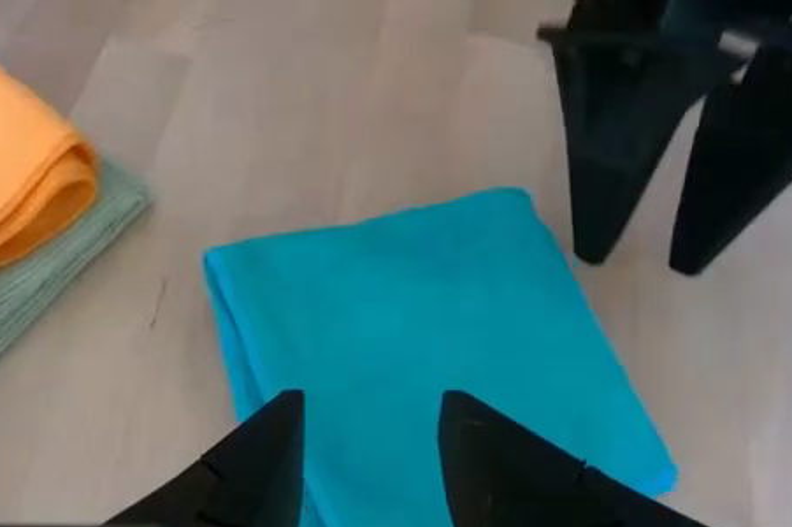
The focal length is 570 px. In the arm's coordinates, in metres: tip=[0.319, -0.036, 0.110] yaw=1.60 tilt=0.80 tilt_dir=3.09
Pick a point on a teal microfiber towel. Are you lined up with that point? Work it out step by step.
Teal microfiber towel: pixel (415, 304)
Spot straight below the gripper: (334, 500)
Error right in the image ≈ 0.034 m
Error up in the image ≈ 0.077 m
Image right, in the arm's axes = (cos(yaw), sin(yaw)) = (cos(1.60), sin(1.60)) = (-0.029, 1.000)
Image up, in the arm's axes = (-sin(yaw), cos(yaw)) = (-1.000, -0.029)
Move = error right × image right + error up × image up = 0.034 × (-0.029, 1.000) + 0.077 × (-1.000, -0.029) = (-0.078, 0.032) m
New position = tip + move = (0.319, -0.036) + (-0.078, 0.032) = (0.241, -0.004) m
Length of the move = √((-0.078)² + 0.032²) = 0.084 m
Lined up (within 0.02 m)? 0.084 ≥ 0.02, so no
